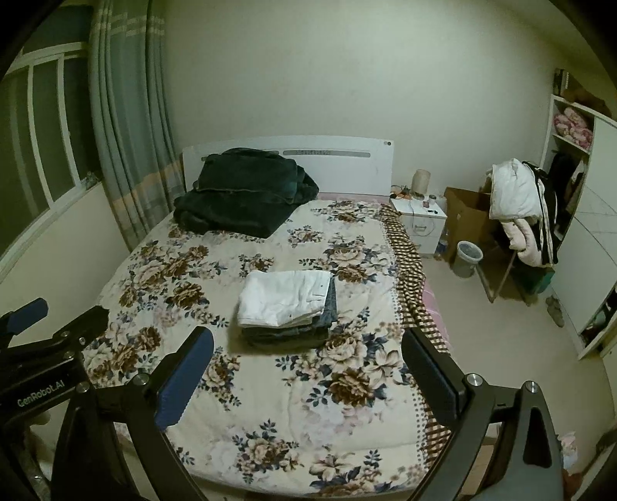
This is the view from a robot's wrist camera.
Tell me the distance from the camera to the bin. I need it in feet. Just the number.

5.4

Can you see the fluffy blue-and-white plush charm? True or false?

false

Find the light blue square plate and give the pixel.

no light blue square plate in view

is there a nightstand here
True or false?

true

